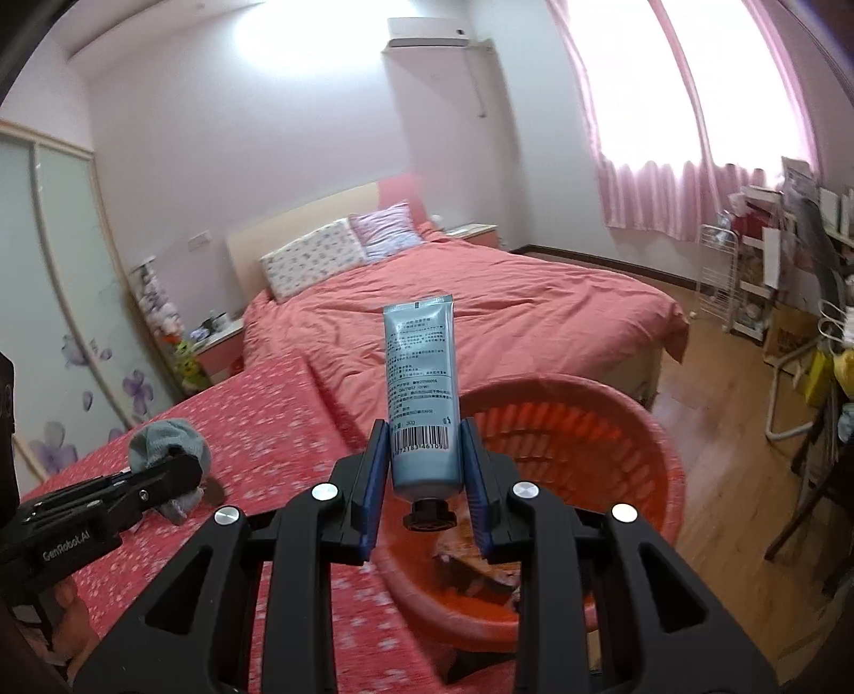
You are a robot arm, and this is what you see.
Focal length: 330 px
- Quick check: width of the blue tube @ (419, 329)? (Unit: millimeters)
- 25 mm
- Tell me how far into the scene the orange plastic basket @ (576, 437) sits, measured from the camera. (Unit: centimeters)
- 34.2 cm
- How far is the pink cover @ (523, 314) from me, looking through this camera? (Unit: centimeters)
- 100.8 cm
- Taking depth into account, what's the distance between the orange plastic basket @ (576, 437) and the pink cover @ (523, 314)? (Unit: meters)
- 0.709 m
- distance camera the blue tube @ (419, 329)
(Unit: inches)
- 5.7 in
